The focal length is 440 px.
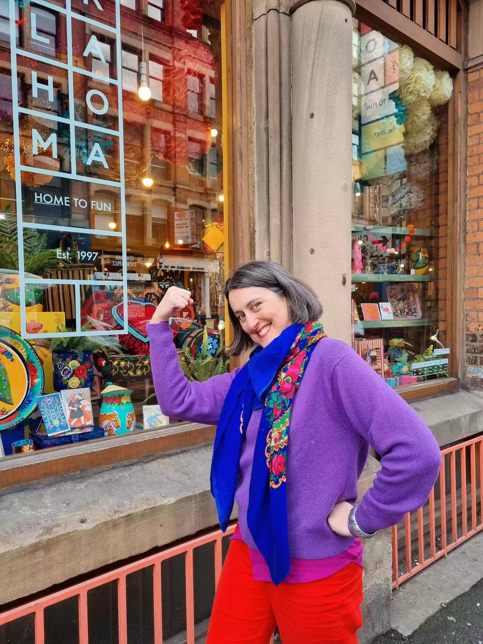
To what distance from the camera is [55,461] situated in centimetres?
207

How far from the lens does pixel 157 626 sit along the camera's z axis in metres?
1.85

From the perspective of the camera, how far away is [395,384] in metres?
3.84

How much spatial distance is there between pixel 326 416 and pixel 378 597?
5.83 ft

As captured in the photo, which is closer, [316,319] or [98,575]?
[316,319]

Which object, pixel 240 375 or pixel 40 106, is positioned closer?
pixel 240 375

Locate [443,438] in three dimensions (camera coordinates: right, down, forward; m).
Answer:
(1.62, 0.93, 3.49)

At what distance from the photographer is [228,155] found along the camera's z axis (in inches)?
110

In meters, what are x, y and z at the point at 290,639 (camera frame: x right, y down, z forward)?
(0.15, 0.98, 1.35)

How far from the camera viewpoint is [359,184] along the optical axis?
399 centimetres

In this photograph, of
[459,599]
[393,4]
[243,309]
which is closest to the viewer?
[243,309]

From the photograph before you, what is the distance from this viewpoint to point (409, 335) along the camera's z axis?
4184mm

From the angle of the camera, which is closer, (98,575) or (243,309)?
(243,309)

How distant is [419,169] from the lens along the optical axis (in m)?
4.31

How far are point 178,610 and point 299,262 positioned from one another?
2036 millimetres

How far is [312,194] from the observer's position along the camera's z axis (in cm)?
247

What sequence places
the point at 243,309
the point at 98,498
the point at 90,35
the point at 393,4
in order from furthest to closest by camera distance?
the point at 393,4 > the point at 90,35 > the point at 98,498 > the point at 243,309

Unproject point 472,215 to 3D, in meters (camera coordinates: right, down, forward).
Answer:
(2.17, -1.00, 4.11)

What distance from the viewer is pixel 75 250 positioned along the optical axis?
2.36 metres

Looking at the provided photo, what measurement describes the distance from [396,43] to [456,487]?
12.4 feet

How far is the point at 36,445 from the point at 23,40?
2.02 metres

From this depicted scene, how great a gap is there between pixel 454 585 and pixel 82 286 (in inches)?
119

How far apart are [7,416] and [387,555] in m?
2.23
